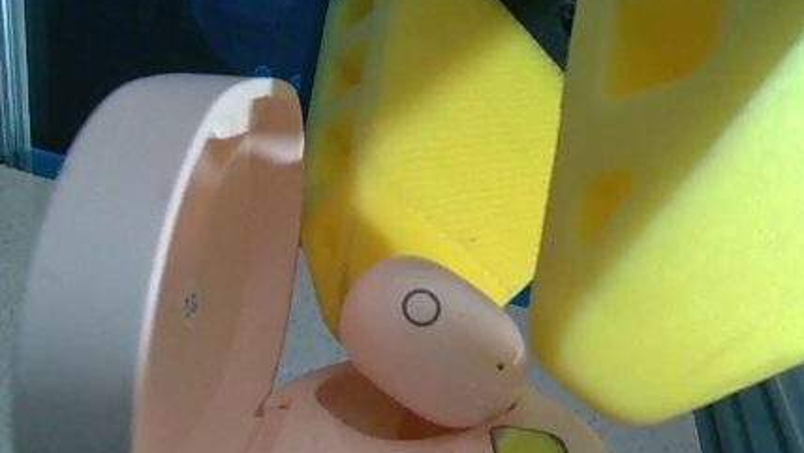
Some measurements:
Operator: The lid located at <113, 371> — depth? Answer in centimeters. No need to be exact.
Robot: 5 cm
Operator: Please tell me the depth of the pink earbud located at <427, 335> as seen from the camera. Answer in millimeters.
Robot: 81 mm
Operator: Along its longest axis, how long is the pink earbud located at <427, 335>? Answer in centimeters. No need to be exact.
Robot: 2 cm
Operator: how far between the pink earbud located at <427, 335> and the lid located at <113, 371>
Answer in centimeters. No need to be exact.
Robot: 4 cm
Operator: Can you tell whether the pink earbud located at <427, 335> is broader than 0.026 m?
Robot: nope
